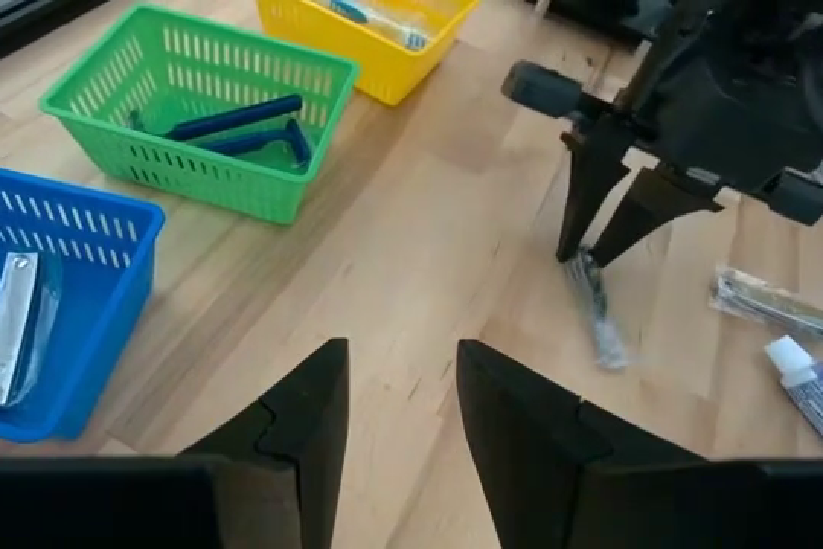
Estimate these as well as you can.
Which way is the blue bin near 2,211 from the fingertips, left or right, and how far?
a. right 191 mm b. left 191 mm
b.
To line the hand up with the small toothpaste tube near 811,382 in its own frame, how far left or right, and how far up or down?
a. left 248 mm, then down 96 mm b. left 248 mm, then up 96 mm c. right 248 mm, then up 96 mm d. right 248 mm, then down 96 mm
d.
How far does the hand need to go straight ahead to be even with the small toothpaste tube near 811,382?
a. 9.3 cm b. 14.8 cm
b.
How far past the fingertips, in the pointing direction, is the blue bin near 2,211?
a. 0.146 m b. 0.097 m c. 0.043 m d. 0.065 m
a.
